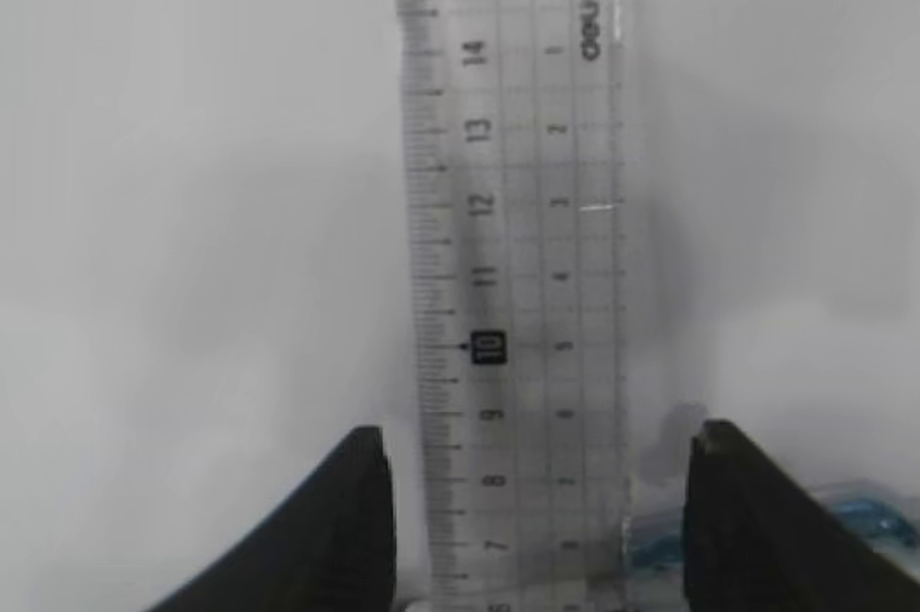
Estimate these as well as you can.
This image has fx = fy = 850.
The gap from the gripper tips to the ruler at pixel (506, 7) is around 2.4 inches.
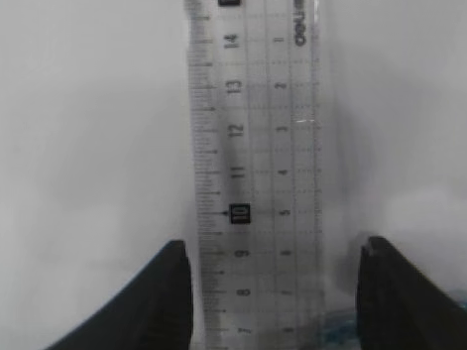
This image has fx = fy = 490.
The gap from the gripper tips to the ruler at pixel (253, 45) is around 2.0 inches.
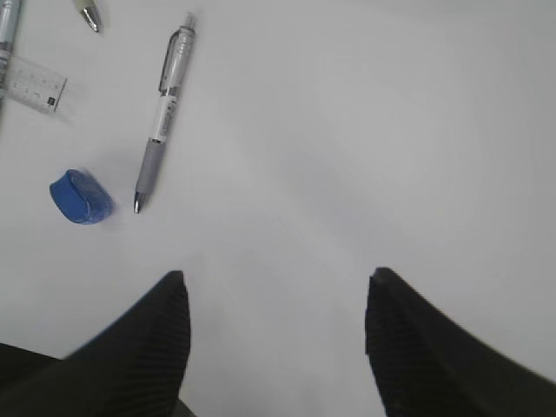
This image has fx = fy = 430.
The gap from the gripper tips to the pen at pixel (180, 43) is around 9.4 inches.
